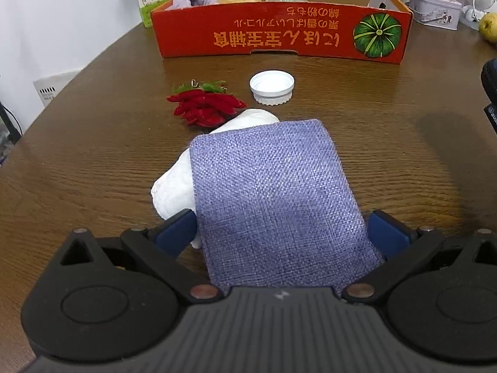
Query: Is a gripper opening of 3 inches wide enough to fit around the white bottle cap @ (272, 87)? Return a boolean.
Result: True
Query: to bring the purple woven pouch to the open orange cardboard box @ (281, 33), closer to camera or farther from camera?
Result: farther
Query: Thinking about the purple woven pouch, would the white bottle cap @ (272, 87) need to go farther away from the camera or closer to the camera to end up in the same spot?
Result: closer
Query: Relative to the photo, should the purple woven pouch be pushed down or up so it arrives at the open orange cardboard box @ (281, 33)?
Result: up
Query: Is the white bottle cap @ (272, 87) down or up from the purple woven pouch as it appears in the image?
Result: up
